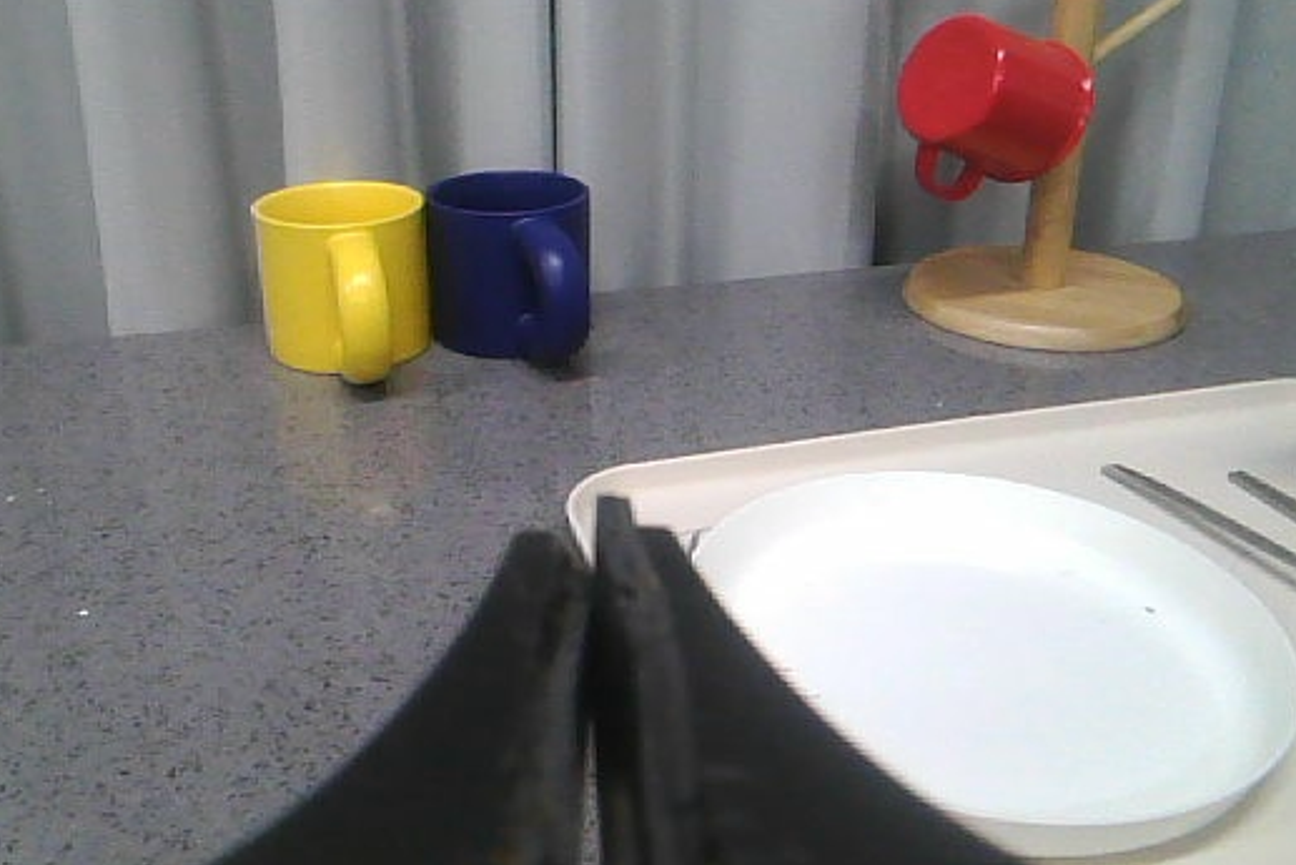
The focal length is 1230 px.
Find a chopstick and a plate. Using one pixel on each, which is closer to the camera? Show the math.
Chopstick: at (1232, 535), depth ≈ 47.1 cm
Plate: at (1071, 680), depth ≈ 39.1 cm
Comparison: 39.1 < 47.1
Closer: plate
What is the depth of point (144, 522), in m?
0.496
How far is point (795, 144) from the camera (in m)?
0.736
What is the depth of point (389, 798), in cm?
7.2
